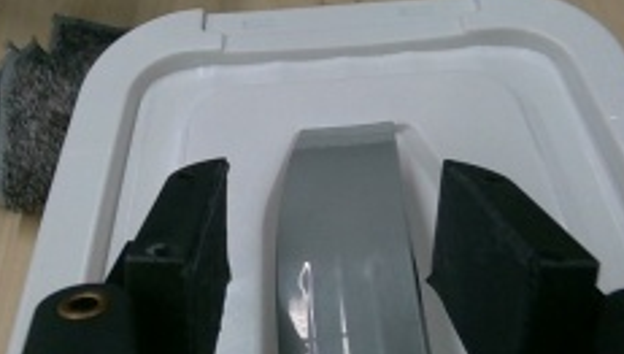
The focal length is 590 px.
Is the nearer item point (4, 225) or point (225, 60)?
point (225, 60)

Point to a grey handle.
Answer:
(352, 285)

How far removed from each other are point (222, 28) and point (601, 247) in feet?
0.429

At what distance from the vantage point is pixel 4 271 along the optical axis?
0.960ft

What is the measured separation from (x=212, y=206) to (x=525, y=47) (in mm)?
143

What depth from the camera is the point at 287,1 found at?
409 mm

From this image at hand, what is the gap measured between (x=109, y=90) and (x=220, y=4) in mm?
250

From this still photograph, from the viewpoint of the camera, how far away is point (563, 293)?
2.87 inches

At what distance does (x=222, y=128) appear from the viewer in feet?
0.601

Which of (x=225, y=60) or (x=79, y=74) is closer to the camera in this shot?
(x=225, y=60)

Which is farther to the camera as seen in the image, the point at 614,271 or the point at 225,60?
the point at 225,60

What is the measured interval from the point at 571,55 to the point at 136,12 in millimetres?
312

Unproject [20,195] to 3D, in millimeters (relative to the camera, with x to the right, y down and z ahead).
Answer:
(-149, 10, 290)

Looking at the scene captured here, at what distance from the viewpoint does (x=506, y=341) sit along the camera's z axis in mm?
80

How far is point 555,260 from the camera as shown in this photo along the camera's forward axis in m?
0.072

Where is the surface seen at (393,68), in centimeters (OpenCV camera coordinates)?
(2.6, -3.6, 19.5)

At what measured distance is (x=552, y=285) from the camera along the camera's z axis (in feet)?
0.238

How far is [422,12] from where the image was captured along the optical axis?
0.656 ft
